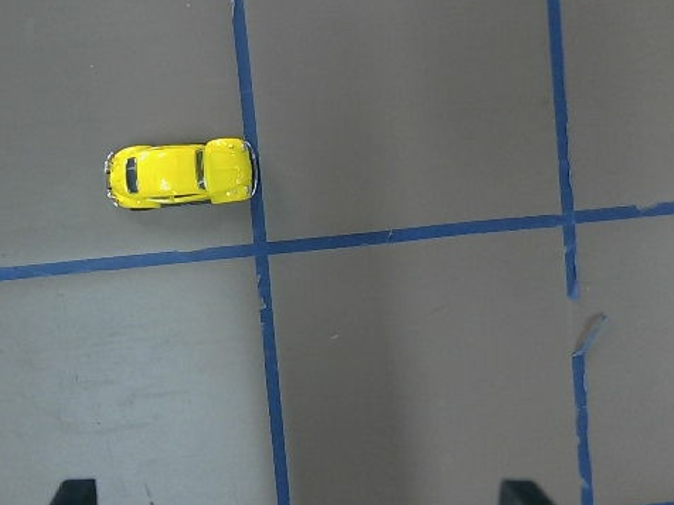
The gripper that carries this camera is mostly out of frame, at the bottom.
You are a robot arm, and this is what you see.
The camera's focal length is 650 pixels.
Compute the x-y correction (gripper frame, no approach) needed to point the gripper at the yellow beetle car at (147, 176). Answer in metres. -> 0.079m to the left and 0.084m up
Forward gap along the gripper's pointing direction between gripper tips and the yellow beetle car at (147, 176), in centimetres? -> 31.2cm
